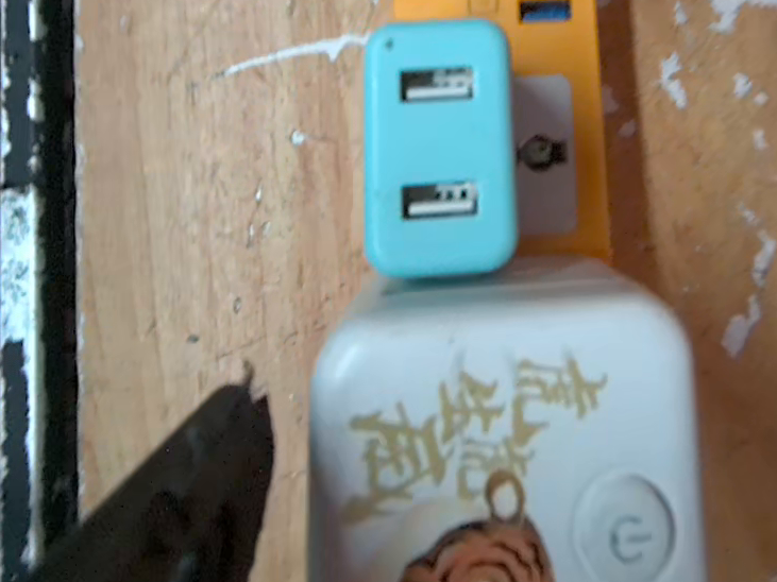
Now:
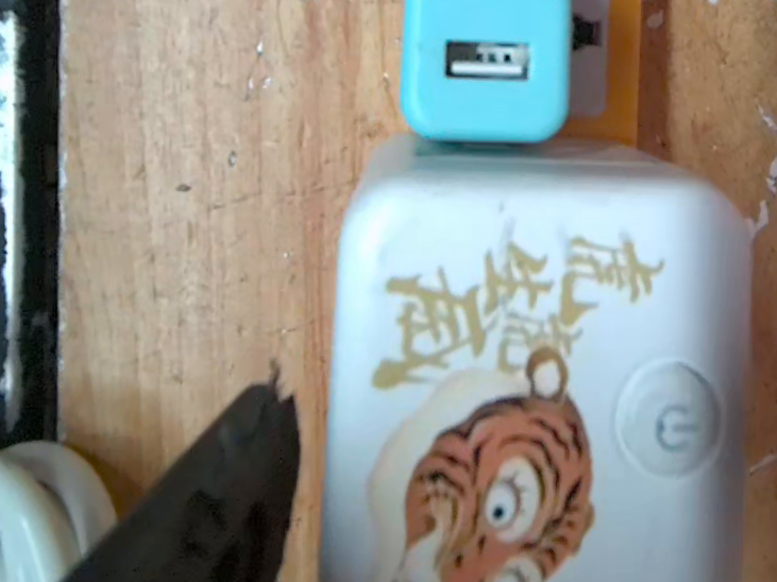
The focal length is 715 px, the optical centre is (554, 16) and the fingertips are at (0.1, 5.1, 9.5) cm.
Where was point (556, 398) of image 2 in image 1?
[515, 520]
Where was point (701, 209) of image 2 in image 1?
[640, 321]
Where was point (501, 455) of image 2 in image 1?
[467, 580]
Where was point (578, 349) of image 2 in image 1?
[532, 469]
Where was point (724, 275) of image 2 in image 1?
[668, 383]
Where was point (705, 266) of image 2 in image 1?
[648, 375]
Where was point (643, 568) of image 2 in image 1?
out of view
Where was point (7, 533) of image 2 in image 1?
out of view
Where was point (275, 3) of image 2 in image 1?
[271, 152]
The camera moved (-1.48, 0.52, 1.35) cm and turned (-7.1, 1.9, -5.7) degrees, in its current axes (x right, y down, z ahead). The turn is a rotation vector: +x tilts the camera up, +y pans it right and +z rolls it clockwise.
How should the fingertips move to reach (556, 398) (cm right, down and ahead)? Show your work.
In image 1: (515, 520)
Lens distortion: small
Corrected for the turn = (515, 520) rotated by (7.1, -1.9, 5.7) degrees = (453, 392)
Parallax in x = 453 - 556 = -103 px
Pixels from centre = 453 - 554 = -101 px
Depth = (focal length * move right - pixels from centre * move ahead) / parallax = (715 * (-1.48) - (-101) * 1.35) / (-103) = (-1058.2 - (-136.35)) / (-103) = -921.85 / (-103) = 9.0 cm
Right of the camera ≈ 0.0 cm
Down from the camera ≈ 4.5 cm
Offset = (right, down, depth) - fingertips = (0.0, 4.5, 9.0) - (0.1, 5.1, 9.5) = (-0.1, -0.6, -0.5) cm
Between the fingers? yes
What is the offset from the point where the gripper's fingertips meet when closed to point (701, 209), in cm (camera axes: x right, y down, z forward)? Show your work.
In image 1: (640, 321)
Lens distortion: small
Corrected for the turn = (640, 321) rotated by (7.1, -1.9, 5.7) degrees = (588, 226)
Parallax in x = 588 - 701 = -113 px
Pixels from centre = 588 - 554 = 34 px
Depth = (focal length * move right - pixels from centre * move ahead) / parallax = (715 * (-1.48) - 34 * 1.35) / (-113) = (-1058.2 - 45.9) / (-113) = -1104.1 / (-113) = 9.8 cm
Right of the camera ≈ 2.0 cm
Down from the camera ≈ 2.5 cm
Offset = (right, down, depth) - fingertips = (2.0, 2.5, 9.8) - (0.1, 5.1, 9.5) = (1.9, -2.6, 0.3) cm
Between the fingers? no
